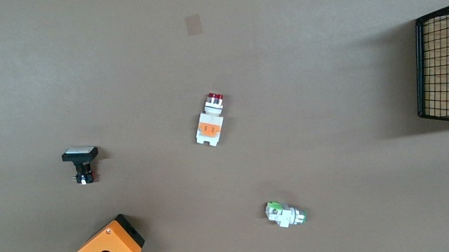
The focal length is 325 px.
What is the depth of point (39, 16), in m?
0.515
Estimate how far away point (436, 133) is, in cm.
53.7
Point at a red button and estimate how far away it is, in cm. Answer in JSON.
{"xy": [211, 120], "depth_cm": 51.6}
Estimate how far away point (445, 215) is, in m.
0.564
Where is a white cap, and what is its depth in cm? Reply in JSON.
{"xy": [80, 163], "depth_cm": 53.4}
